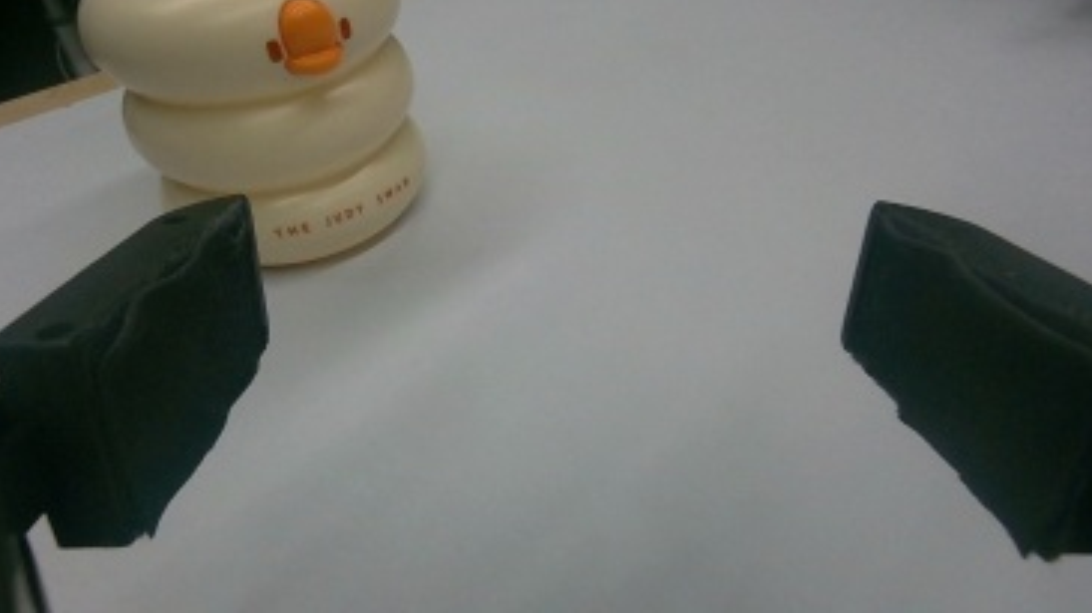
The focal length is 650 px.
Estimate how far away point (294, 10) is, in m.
0.185
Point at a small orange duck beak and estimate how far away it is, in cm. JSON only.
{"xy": [309, 49], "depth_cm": 19.0}
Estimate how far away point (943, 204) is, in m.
0.248
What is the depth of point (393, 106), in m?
0.228
